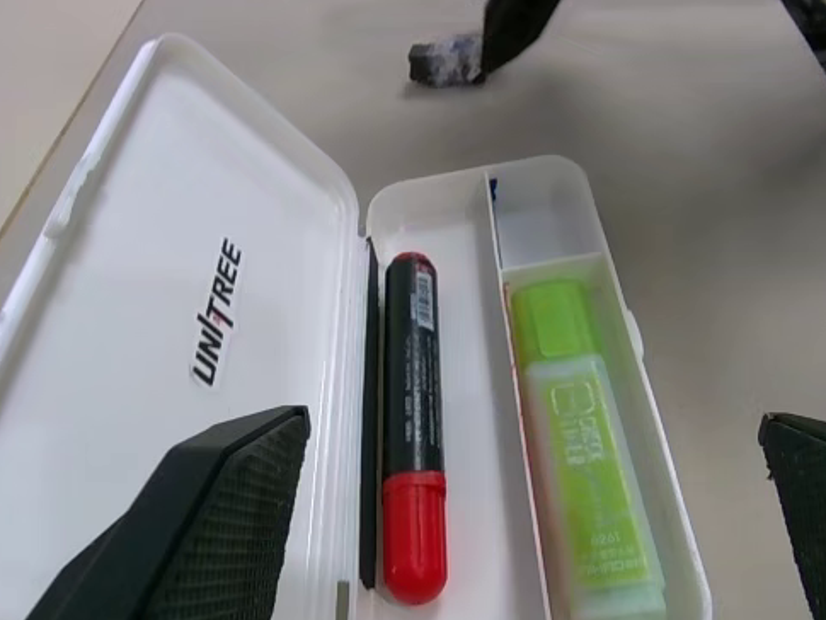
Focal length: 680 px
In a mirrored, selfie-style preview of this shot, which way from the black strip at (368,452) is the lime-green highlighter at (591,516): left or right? left
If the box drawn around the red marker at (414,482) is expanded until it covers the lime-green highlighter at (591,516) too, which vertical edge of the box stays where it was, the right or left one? left
